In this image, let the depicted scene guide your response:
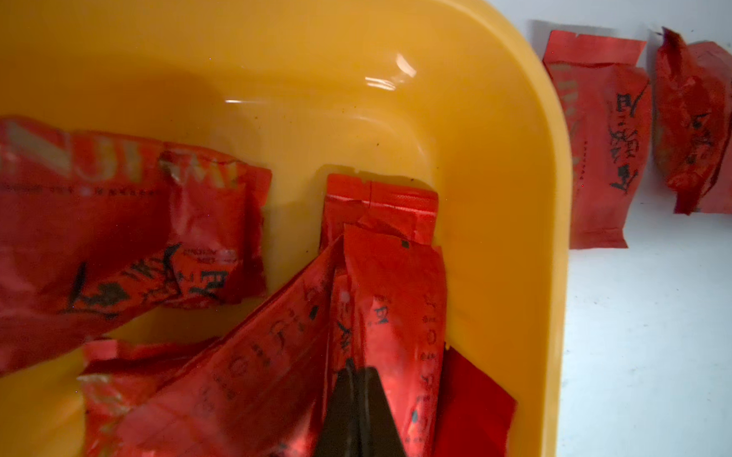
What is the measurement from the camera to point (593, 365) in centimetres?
17.5

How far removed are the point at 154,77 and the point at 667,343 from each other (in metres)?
0.308

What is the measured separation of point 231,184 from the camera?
0.336 feet

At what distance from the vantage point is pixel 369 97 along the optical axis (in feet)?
0.402

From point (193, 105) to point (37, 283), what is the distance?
0.076 meters

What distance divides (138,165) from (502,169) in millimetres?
114

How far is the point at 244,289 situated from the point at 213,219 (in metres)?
0.032

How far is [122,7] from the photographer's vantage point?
7.1 centimetres

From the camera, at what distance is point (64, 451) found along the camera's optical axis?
3.78 inches

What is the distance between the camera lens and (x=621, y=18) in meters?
0.163

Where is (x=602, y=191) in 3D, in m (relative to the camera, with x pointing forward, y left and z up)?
(0.144, -0.119, 0.018)

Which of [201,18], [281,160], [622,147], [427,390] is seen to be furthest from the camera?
[622,147]

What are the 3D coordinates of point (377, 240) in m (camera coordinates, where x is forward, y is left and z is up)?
(0.109, -0.004, -0.004)

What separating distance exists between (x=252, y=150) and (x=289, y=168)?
0.055ft

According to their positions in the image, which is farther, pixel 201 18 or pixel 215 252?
pixel 215 252

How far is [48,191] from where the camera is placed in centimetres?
6.3

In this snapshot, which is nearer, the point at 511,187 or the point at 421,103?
the point at 511,187

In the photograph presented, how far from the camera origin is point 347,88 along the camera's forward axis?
0.117 metres

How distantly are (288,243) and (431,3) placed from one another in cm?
9.8

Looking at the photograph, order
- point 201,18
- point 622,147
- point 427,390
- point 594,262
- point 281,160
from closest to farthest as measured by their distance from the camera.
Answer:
point 201,18, point 427,390, point 281,160, point 622,147, point 594,262

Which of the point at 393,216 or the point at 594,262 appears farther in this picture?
the point at 594,262

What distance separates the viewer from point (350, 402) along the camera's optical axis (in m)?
0.077

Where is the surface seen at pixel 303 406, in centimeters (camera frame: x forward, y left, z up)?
(9.3, 2.0, -5.4)
